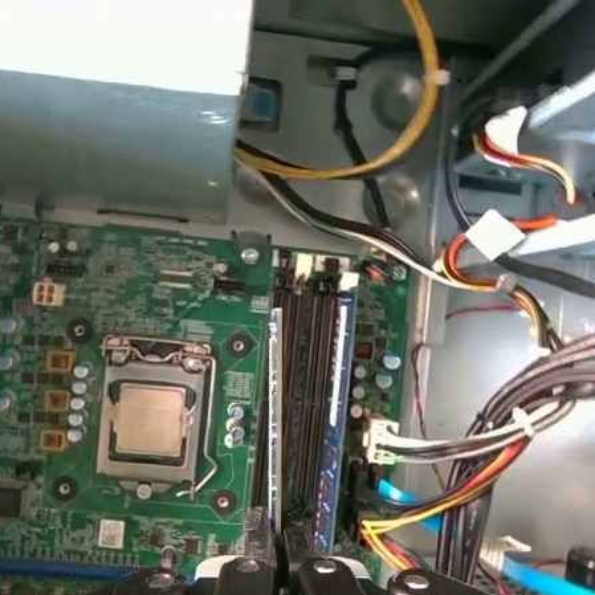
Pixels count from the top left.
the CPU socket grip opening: 0.05 m
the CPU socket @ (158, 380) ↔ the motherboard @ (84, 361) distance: 0.04 m
